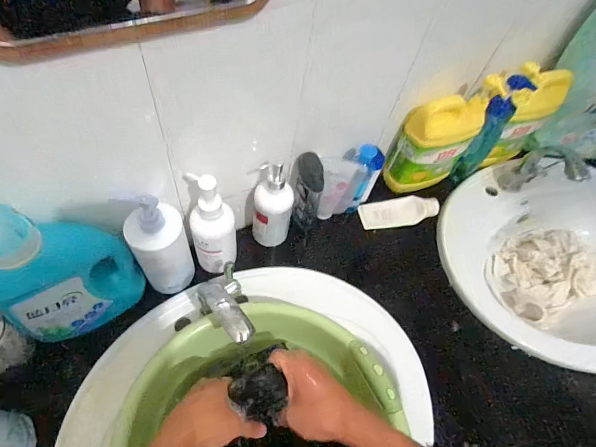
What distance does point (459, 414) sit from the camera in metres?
0.60

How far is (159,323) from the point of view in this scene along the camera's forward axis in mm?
558

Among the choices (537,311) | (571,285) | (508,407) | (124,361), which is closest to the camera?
(124,361)

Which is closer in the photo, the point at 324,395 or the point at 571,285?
the point at 324,395

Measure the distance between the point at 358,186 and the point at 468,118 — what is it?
0.754 feet

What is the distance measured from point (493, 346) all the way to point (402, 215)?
283 mm

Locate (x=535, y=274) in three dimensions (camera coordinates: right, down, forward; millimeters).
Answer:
(535, 116, 845)

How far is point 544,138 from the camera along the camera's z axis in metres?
0.86

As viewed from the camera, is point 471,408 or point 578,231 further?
point 578,231

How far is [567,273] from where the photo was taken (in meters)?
0.82

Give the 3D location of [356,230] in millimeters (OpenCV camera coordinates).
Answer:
(120, 13, 755)

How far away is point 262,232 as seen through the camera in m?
0.63

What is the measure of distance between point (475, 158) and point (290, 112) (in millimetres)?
414

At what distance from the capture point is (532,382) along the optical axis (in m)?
0.61

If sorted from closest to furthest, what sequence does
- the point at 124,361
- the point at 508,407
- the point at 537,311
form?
the point at 124,361, the point at 508,407, the point at 537,311

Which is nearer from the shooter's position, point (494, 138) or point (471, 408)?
point (471, 408)

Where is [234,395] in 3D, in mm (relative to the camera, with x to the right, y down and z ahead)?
(-78, 207, 416)

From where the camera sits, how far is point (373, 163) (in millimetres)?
650

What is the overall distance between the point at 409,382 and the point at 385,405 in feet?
0.45

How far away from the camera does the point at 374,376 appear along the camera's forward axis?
471mm

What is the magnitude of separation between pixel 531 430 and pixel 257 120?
0.67 m

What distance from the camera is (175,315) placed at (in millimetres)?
569

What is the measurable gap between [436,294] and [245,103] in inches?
19.73
